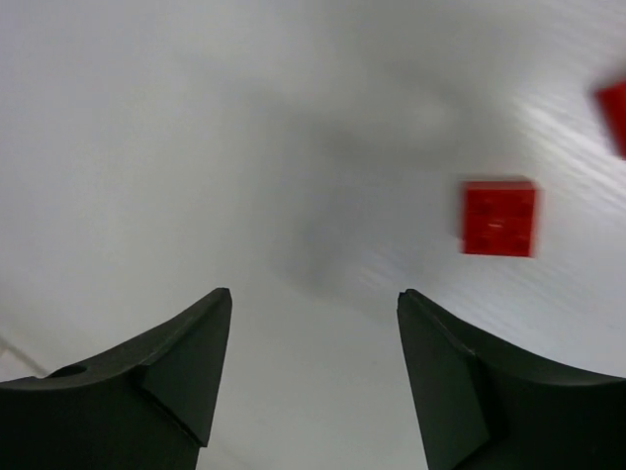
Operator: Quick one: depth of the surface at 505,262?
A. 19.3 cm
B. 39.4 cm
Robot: A. 19.3 cm
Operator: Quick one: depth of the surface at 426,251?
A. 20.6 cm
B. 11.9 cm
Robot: A. 20.6 cm
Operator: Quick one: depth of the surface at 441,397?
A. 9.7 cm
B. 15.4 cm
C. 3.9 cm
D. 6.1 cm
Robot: A. 9.7 cm
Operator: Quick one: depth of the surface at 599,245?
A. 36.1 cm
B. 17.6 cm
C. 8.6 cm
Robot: B. 17.6 cm
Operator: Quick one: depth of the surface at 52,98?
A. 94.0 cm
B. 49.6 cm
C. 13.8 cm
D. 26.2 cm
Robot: D. 26.2 cm
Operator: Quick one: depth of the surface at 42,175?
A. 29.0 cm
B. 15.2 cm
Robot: A. 29.0 cm
